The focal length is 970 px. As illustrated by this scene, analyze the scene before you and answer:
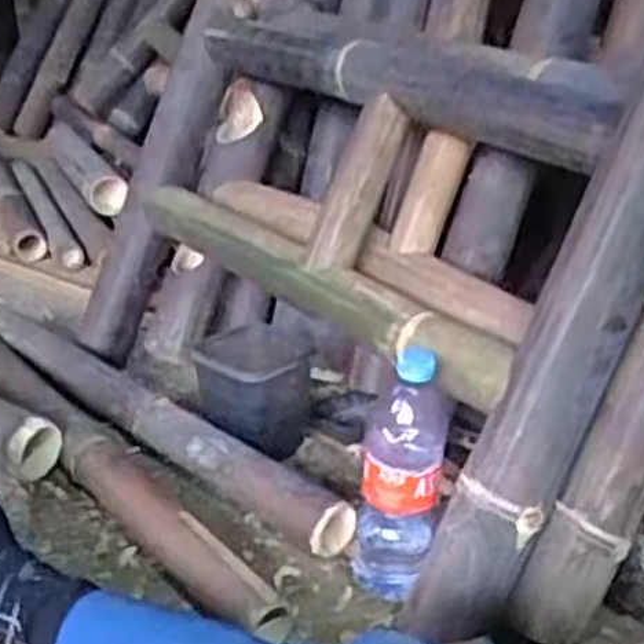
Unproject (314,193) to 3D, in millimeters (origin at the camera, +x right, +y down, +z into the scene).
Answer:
(-10, -157, 1199)

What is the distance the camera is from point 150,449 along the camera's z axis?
3.446 ft

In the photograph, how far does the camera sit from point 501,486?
749mm

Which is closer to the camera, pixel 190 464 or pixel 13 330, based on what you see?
pixel 190 464

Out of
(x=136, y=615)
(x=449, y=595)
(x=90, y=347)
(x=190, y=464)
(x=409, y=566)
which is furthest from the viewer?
(x=90, y=347)

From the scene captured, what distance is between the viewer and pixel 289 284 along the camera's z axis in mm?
974

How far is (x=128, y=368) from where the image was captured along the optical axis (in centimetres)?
123.9

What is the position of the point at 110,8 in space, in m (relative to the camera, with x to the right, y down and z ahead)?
(-0.461, -0.680, 2.136)

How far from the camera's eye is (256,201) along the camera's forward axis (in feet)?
3.789

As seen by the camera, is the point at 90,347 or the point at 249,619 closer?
the point at 249,619

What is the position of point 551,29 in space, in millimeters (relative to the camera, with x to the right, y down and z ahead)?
(222, -283, 962)

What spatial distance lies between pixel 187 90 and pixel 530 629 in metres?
0.755

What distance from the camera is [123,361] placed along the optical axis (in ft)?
4.032

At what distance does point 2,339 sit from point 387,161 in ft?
1.790

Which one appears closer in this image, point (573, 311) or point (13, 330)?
point (573, 311)

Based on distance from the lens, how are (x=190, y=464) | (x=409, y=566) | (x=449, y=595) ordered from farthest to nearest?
(x=190, y=464) → (x=409, y=566) → (x=449, y=595)

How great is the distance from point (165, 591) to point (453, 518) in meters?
0.273

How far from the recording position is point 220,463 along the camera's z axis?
3.211 ft

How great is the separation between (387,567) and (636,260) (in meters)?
0.347

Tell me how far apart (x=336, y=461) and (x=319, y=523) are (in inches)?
7.57

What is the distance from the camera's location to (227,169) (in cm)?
120.5

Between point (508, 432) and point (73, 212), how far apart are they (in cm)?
106.1

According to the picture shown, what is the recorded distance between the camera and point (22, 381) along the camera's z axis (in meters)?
1.100
